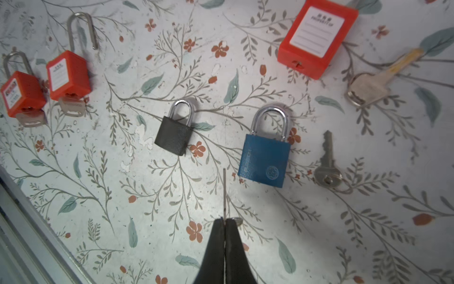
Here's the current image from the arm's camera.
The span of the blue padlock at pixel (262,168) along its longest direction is six centimetres.
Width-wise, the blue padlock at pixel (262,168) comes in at four centimetres.
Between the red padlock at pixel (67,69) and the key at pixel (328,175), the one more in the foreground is the key.
